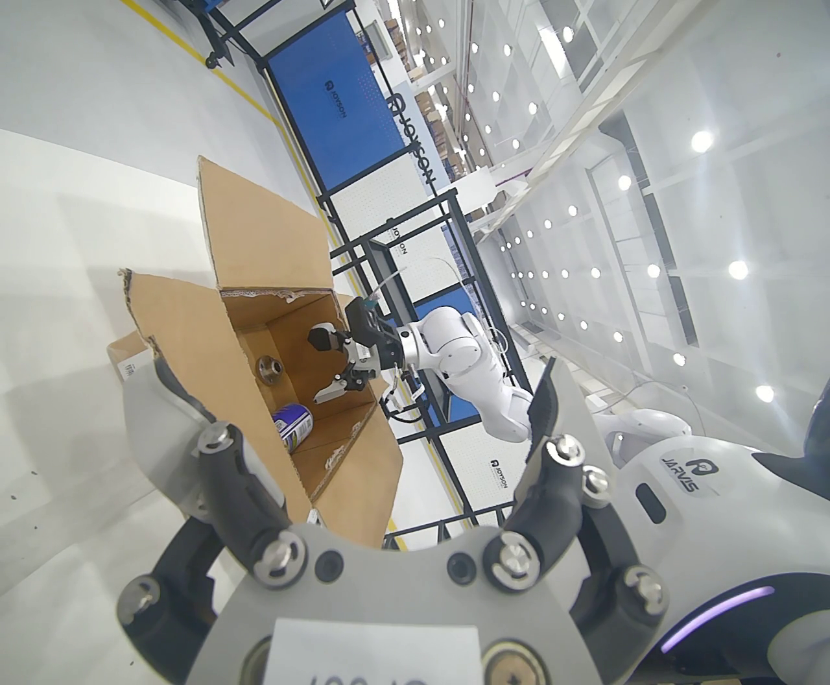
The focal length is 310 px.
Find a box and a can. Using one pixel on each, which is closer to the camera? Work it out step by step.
Box: pixel (269, 248), depth ~ 37.6 cm
Can: pixel (295, 421), depth ~ 47.9 cm
Comparison: 37.6 < 47.9
Closer: box
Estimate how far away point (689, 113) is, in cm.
332.5
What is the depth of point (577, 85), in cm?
385.0
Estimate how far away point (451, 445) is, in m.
3.493
